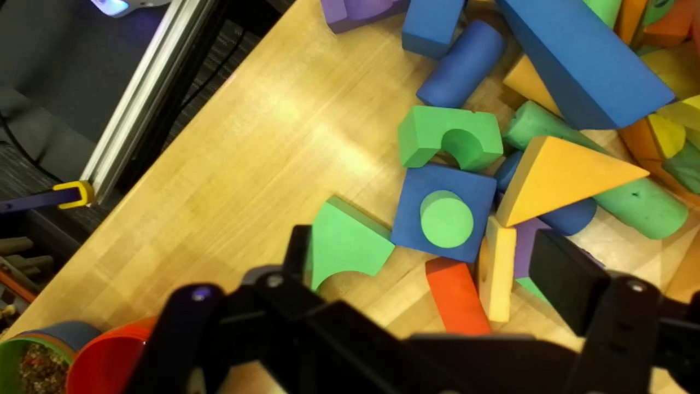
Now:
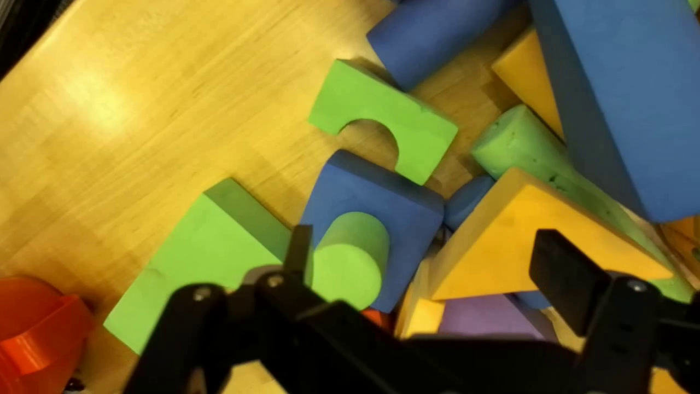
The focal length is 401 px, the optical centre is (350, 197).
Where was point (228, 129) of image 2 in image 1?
[328, 161]
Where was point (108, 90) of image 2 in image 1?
[238, 151]
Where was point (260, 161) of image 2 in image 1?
[354, 178]
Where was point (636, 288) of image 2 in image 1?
on the gripper
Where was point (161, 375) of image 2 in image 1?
on the gripper
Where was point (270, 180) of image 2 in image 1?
[363, 191]
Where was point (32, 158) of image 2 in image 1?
[179, 214]
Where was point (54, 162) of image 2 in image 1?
[196, 213]
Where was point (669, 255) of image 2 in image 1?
[649, 178]
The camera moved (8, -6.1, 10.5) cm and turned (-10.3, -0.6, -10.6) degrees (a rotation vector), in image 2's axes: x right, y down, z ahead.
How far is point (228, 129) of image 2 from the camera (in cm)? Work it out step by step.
Same point in image 1: (328, 161)
Lens distortion: small
With the camera's turn undone = (328, 161) rotated by (10.3, 0.6, 10.6) degrees = (346, 84)
Disparity in x = 346 - 228 = 118 px
Pixels from centre = 346 - 350 = -4 px
Depth = (focal length * move right - pixels from centre * move ahead) / disparity = (401 * 8 - (-4) * 10.5) / 118 = (3208 - (-42)) / 118 = 3250 / 118 = 27.5 cm
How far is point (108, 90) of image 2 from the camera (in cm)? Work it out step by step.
Same point in image 1: (238, 151)
Lens distortion: small
With the camera's turn undone = (238, 151) rotated by (10.3, 0.6, 10.6) degrees = (255, 56)
Disparity in x = 255 - 108 = 147 px
Pixels from centre = 255 - 350 = -95 px
Depth = (focal length * move right - pixels from centre * move ahead) / disparity = (401 * 8 - (-95) * 10.5) / 147 = (3208 - (-997.5)) / 147 = 4205.5 / 147 = 28.6 cm
